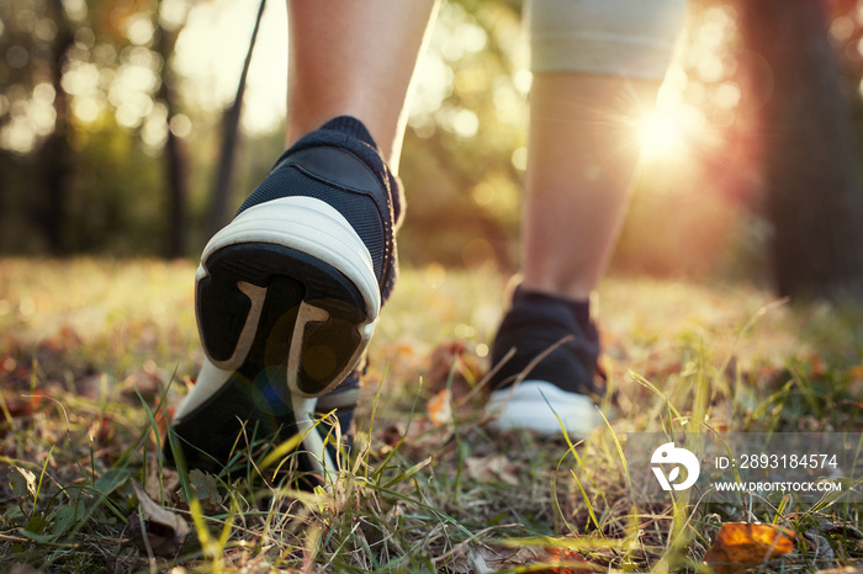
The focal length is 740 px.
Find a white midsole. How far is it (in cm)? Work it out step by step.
Position in the image: (305, 238)
Opposite edges: (174, 423), (337, 211)
Span in pixels = √((337 − 174)² + (423 − 211)²) = 267 px
True span ≈ 13.3 cm
Depth = focal length × true span / span in pixels = 740 × 13.3 / 267 = 36.9 cm
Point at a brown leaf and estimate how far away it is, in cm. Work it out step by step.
Position in the image: (155, 526)
Opposite edges: (132, 483), (176, 552)
Span in pixels = √((176 − 132)² + (552 − 483)²) = 82 px
True span ≈ 4.1 cm
Depth = focal length × true span / span in pixels = 740 × 4.1 / 82 = 37.0 cm
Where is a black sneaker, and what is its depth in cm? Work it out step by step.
Position in the image: (292, 299)
Opposite edges: (216, 469), (361, 125)
Span in pixels = √((361 − 216)² + (469 − 125)²) = 373 px
True span ≈ 19.7 cm
Depth = focal length × true span / span in pixels = 740 × 19.7 / 373 = 39.1 cm
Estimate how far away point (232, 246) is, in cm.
36.1
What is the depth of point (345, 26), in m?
0.444
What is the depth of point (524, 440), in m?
0.557
